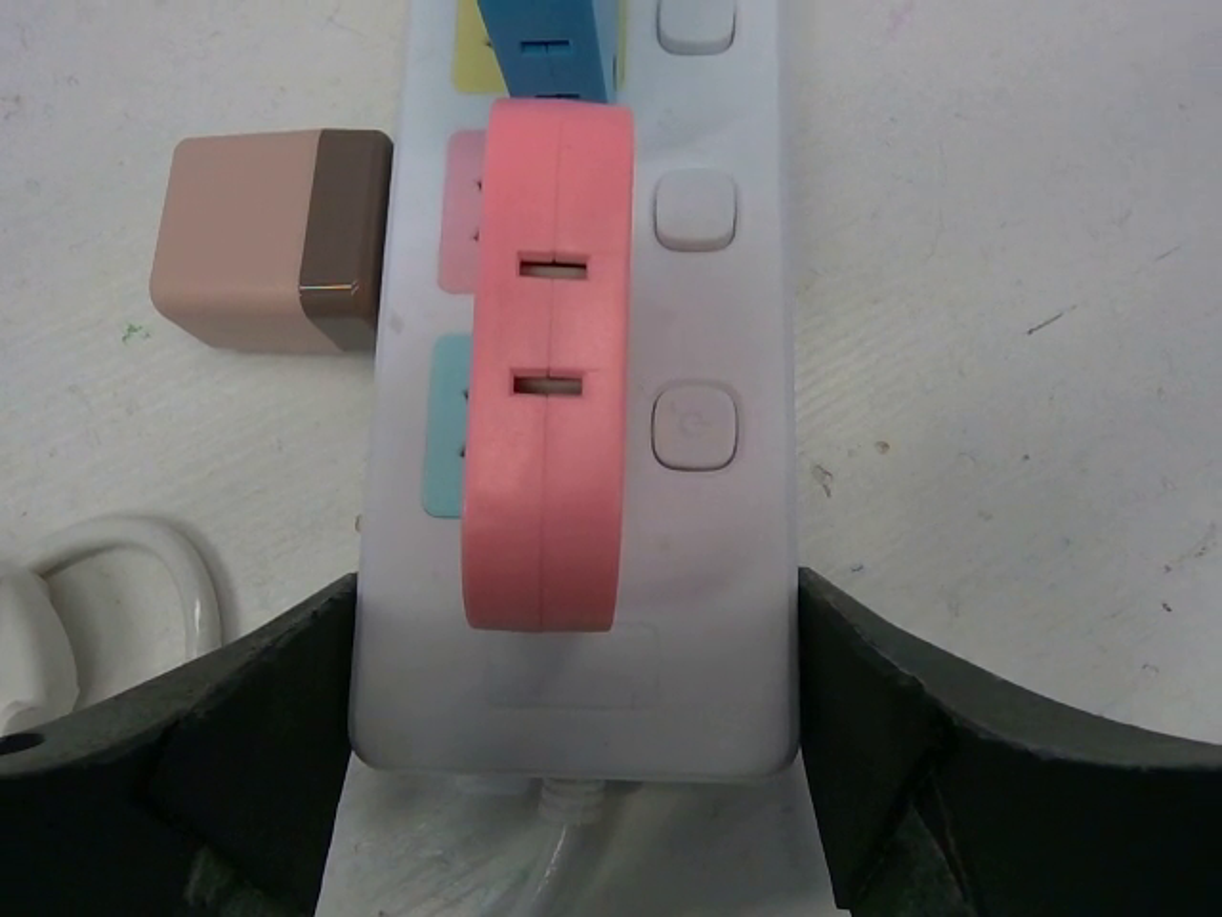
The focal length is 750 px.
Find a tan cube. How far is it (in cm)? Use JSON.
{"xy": [268, 239], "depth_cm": 14.3}
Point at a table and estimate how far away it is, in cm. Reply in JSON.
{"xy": [993, 287], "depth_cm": 16.8}
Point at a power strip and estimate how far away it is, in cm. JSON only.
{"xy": [736, 574], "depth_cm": 12.5}
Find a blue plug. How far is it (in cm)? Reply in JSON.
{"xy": [554, 48], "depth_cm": 11.9}
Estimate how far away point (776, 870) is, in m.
0.15
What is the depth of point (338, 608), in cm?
12.8
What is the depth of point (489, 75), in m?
0.14
